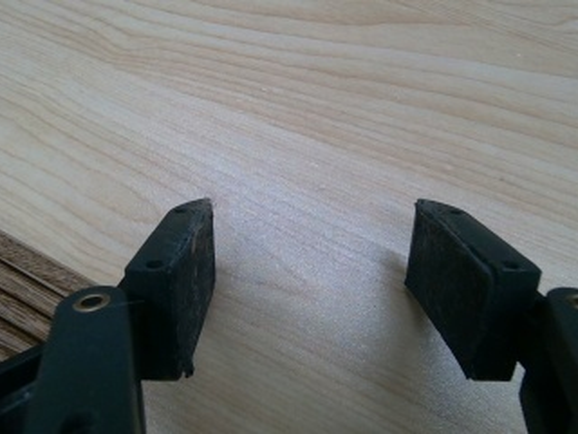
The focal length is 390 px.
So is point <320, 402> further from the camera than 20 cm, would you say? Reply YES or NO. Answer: NO
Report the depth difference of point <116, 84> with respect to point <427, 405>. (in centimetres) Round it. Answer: 5
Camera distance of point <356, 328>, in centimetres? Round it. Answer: 10
